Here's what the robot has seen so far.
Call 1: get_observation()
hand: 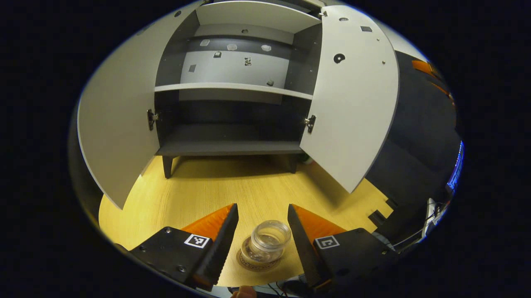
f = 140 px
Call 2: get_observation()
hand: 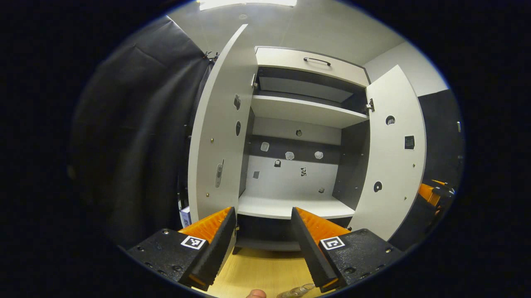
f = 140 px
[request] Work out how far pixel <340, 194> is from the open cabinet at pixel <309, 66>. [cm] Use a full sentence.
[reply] A string stretched from pixel <340, 194> to the open cabinet at pixel <309, 66> would measure 69.6 centimeters.
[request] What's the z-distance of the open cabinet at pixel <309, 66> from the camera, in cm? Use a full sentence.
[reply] In this image, the depth of the open cabinet at pixel <309, 66> is roughly 40.9 centimeters.
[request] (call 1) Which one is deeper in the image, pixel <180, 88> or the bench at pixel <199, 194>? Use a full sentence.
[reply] Looking at the bench at pixel <199, 194> and pixel <180, 88>, the one further back is the bench at pixel <199, 194>.
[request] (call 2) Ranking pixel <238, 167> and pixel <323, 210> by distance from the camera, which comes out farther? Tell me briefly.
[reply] For pixel <238, 167> versus pixel <323, 210>, the deeper object is pixel <323, 210>.
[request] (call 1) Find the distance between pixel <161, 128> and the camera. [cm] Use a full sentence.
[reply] Seen from the camera, pixel <161, 128> lies at a depth of 30.5 centimeters.
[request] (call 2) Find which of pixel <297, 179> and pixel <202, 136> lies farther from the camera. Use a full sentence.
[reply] Of pixel <297, 179> and pixel <202, 136>, the one farther from the camera is pixel <297, 179>.
